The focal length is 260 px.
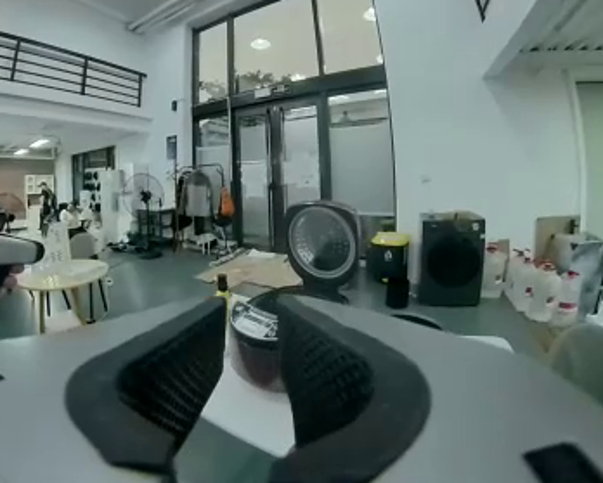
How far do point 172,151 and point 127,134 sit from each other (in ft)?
4.445

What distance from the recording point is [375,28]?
2880 millimetres

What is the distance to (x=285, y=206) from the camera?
13.287 feet

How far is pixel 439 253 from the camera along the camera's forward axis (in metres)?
2.494

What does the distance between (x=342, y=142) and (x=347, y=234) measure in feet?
10.141

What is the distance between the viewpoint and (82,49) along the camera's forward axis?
2650 millimetres

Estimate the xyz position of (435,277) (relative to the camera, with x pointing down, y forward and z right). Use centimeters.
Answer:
(39.1, 255.1, 129.7)

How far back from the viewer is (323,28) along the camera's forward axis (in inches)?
122.82

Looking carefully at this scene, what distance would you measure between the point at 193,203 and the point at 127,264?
143.7 cm

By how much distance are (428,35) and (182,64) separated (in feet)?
13.523

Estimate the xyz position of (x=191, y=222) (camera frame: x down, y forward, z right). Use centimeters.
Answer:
(-28.7, 451.7, -198.7)

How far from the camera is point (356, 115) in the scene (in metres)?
3.368

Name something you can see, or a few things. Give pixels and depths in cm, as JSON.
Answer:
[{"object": "cooker", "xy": [255, 350], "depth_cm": 58.4}]

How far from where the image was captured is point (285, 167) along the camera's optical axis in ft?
12.815

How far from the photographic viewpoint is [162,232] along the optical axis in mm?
4421

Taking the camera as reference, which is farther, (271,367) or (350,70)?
(350,70)

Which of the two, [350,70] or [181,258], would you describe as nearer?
[350,70]

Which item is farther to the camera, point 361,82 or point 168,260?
point 168,260
